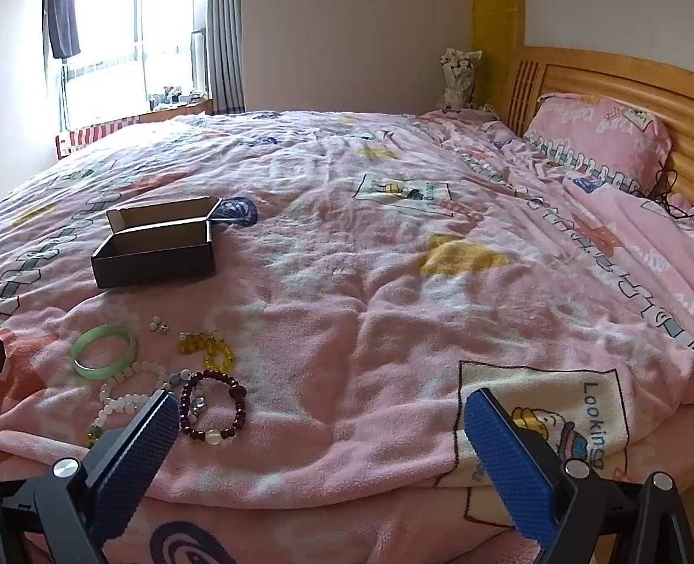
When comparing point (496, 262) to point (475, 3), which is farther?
point (475, 3)

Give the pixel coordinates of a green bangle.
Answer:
(105, 352)

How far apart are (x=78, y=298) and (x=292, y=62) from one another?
82.99 inches

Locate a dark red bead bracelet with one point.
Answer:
(215, 403)

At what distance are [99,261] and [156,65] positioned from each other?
2.958 meters

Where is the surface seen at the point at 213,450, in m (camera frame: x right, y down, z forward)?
(-0.094, 0.121, 0.225)

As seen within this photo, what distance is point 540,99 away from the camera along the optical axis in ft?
4.209

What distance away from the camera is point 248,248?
479mm

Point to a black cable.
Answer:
(660, 197)

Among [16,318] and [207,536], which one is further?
[16,318]

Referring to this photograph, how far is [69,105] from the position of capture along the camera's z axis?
2275 millimetres

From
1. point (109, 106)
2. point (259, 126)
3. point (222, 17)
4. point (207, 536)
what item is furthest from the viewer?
point (109, 106)

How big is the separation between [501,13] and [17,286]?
2.392 metres

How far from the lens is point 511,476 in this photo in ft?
0.246

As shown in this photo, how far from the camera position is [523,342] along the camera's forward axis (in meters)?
0.340

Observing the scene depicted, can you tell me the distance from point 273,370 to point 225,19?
2834mm

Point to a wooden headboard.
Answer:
(665, 99)

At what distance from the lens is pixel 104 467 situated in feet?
0.194

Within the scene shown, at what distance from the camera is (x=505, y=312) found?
0.378 m

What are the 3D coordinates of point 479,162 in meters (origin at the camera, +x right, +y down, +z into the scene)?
(0.398, -0.355, 0.976)

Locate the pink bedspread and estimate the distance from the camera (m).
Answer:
(373, 269), 0.452 m

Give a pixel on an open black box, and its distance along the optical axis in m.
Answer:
(156,254), 0.363 m

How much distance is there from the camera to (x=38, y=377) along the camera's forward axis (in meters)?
0.247
